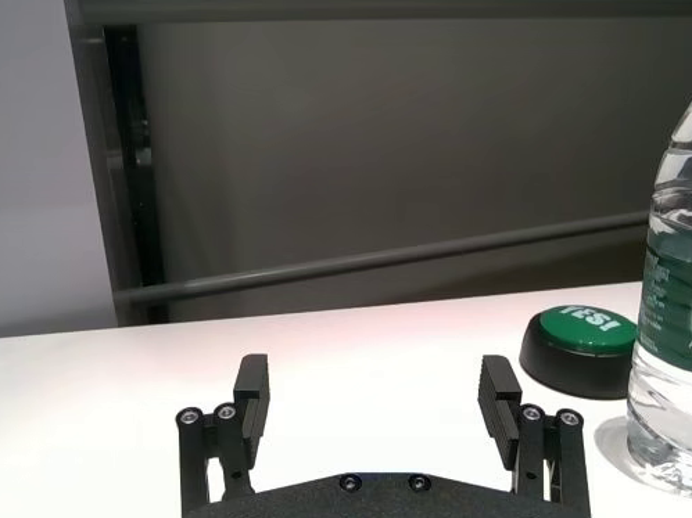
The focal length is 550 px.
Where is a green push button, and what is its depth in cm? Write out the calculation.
Position in the image: (583, 333)
Edge pixels: (569, 393), (584, 305)
Size in pixels = √((584 - 569)² + (393 - 305)²) = 89 px
True size ≈ 6.3 cm
Depth = focal length × true size / size in pixels = 550 × 6.3 / 89 = 38.9 cm
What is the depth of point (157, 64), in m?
0.841
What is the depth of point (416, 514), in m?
0.102
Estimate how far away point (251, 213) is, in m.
0.936
